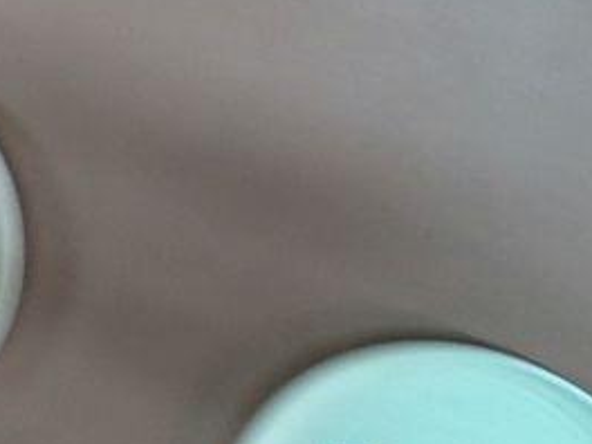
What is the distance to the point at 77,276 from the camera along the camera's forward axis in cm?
43.2

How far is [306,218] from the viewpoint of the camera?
41.4 centimetres

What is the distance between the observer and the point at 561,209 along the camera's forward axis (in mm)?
404

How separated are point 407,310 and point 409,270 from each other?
19 mm

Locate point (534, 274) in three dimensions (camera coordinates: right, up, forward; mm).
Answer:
(103, -22, 409)

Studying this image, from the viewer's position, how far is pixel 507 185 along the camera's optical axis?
404mm

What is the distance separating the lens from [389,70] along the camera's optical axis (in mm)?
400

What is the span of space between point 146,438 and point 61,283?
0.292 feet

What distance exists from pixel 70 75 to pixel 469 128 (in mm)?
188

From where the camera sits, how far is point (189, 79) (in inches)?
16.09

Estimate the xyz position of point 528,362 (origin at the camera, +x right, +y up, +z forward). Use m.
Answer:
(0.101, -0.061, 0.416)

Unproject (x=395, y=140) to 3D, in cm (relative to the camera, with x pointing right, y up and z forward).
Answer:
(4.4, 3.7, 40.4)

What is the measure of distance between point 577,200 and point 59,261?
24.3cm

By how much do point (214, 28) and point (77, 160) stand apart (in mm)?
94

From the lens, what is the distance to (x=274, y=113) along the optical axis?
408 millimetres

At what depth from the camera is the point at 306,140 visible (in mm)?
408

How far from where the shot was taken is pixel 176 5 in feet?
1.32

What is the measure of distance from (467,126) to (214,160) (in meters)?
0.12
